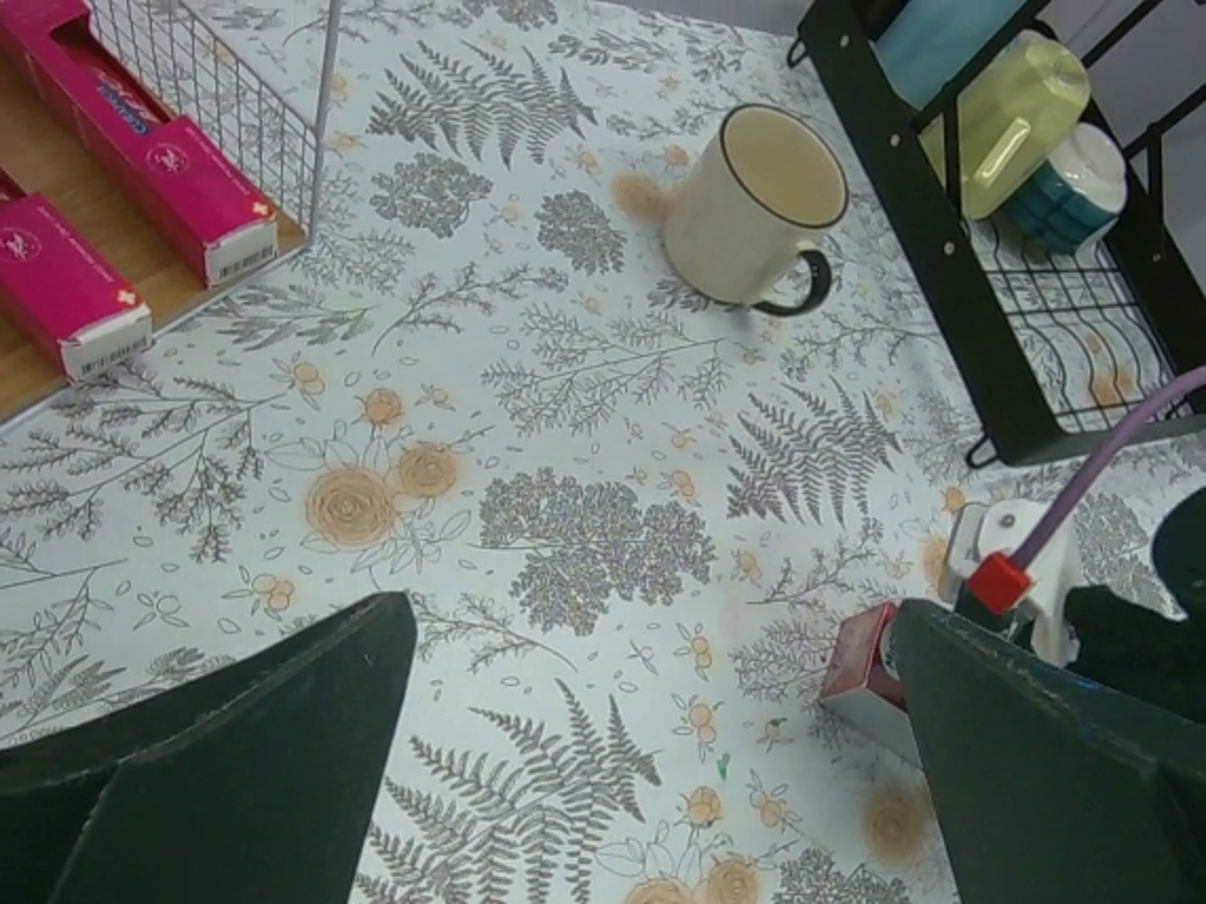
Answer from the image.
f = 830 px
For the cream mug versus the red carton at (218, 220), closer to the camera is the red carton.
Measured from the camera, the black dish rack is 73.5 centimetres away.
To grasp the cream mug, the gripper must open about 9.4 centimetres.
Going straight from the red carton at (218, 220) to the black dish rack at (1120, 307) covers 71.6 centimetres.
